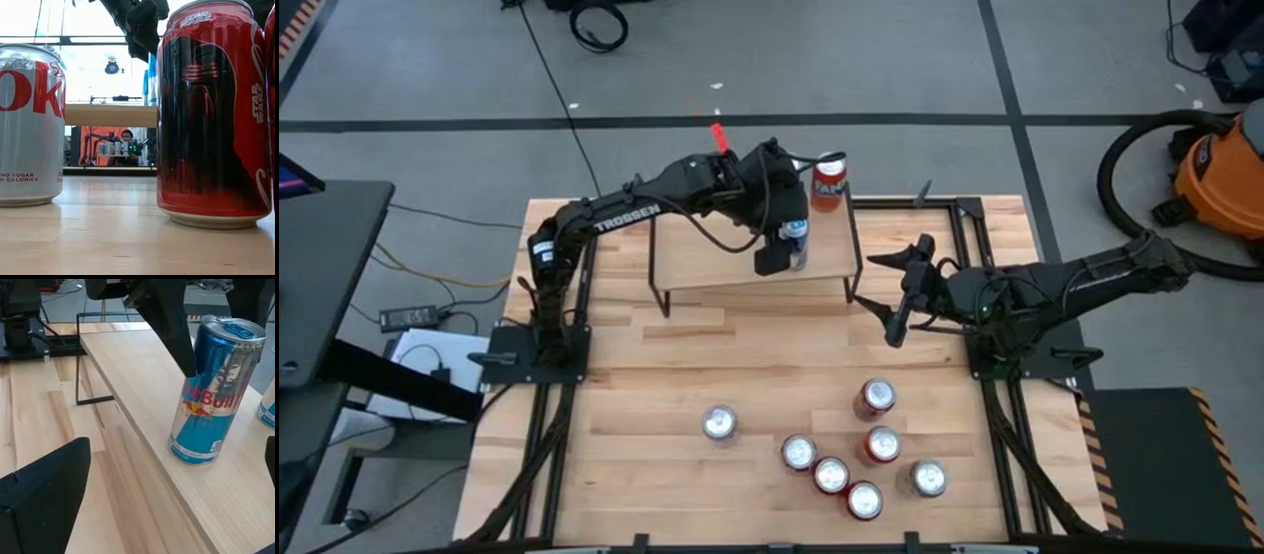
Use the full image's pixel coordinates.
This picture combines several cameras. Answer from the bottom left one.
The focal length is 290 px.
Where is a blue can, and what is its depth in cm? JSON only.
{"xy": [215, 390], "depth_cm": 23.1}
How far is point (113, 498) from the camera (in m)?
0.41
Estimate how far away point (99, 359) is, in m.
0.41
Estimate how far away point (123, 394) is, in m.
0.36
